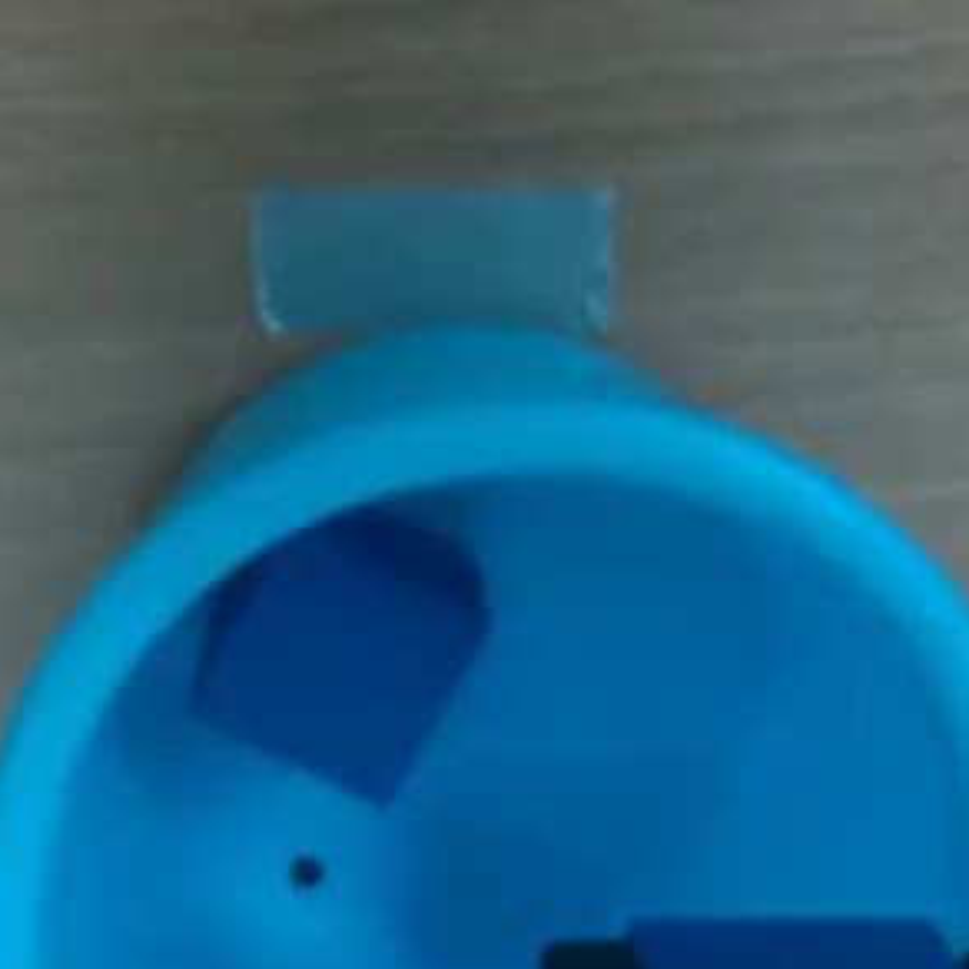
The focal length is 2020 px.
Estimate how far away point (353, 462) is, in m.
0.176
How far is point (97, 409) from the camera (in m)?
0.249
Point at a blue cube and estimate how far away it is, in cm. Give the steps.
Pixel: (346, 635)
Opposite edges: (279, 759), (399, 519)
Size in the image = √((399 − 279)² + (759 − 519)²) = 268 px
Physical size ≈ 3.1 cm
Distance = focal length × physical size ÷ size in the image = 2020 × 3.1 ÷ 268 = 23.4 cm
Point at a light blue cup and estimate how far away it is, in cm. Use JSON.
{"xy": [731, 708], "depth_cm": 25.1}
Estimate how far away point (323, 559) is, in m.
0.220
